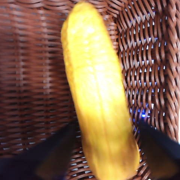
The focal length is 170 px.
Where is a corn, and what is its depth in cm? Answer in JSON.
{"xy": [98, 94], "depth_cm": 11.4}
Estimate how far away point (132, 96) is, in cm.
20.2
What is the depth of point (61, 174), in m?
0.109
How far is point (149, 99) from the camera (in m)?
0.185
